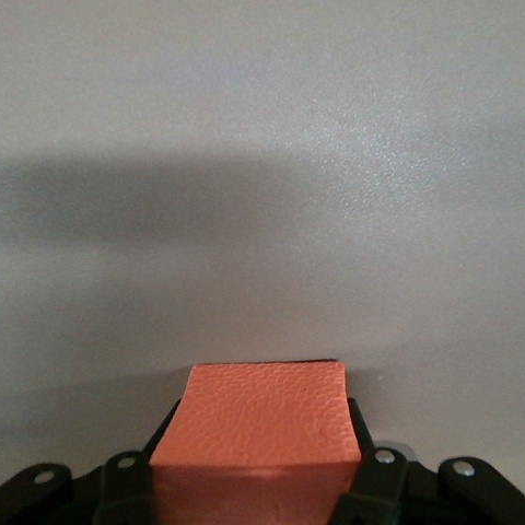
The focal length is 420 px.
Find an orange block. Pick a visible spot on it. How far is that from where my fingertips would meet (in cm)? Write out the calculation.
Where the fingertips would meet: pixel (266, 418), depth ≈ 16.4 cm
Orange block: pixel (256, 448), depth ≈ 11.9 cm
Ahead = object depth − fingertip depth = 11.9 − 16.4 = -4.5 cm
Right of the fingertips ≈ 0.0 cm
Down from the fingertips ≈ -0.8 cm
Distance = √(ahead² + right² + down²) = √((-4.5)² + 0.0² + (-0.8)²) = 4.6 cm
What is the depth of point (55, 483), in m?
0.104
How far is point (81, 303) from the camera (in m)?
0.155
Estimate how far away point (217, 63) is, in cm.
14.4
